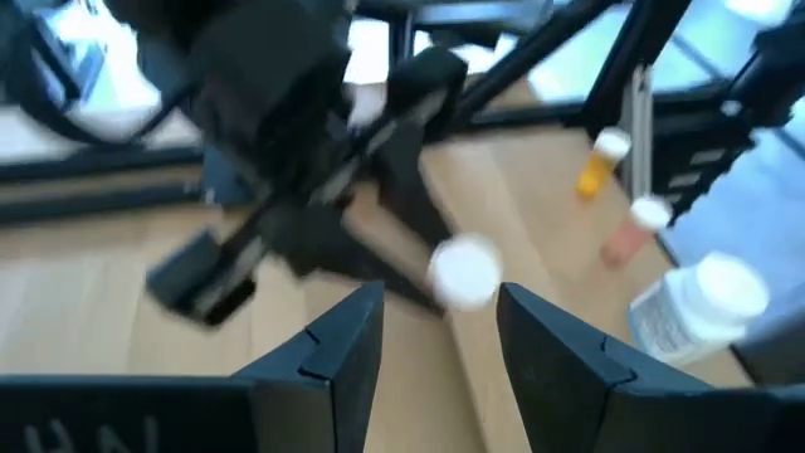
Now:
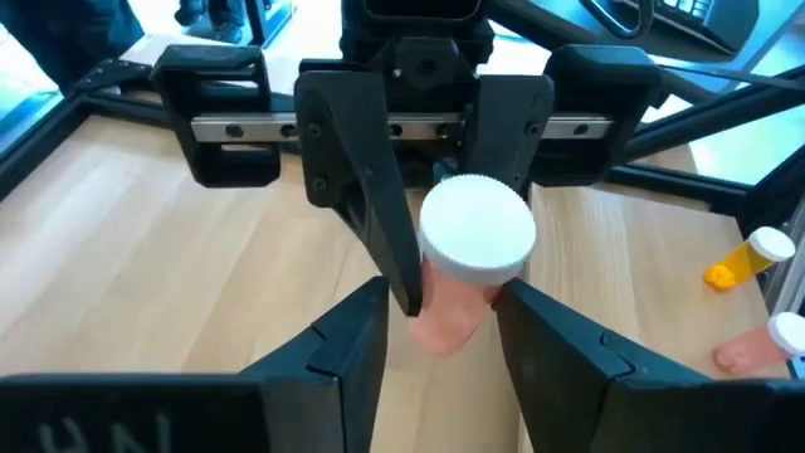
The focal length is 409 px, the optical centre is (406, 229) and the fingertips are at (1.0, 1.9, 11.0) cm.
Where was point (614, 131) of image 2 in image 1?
[449, 101]
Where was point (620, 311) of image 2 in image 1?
[518, 245]
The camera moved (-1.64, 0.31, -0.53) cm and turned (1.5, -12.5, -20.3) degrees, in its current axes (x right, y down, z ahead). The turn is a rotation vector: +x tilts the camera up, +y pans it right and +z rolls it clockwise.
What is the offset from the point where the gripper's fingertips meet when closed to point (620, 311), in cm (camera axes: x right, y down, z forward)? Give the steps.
In image 1: (518, 245)
Lens distortion: small, but there's too little parallax to triangulate reliably
Depth ≈ 32.0 cm
Right of the camera ≈ 17.0 cm
Down from the camera ≈ 6.5 cm
From the fingertips = (right, down, depth) − fingertips = (17.0, 6.5, 32.0) − (1.0, 1.9, 11.0) = (16.0, 4.6, 21.0) cm
Would closing now pinch that exact spot? no
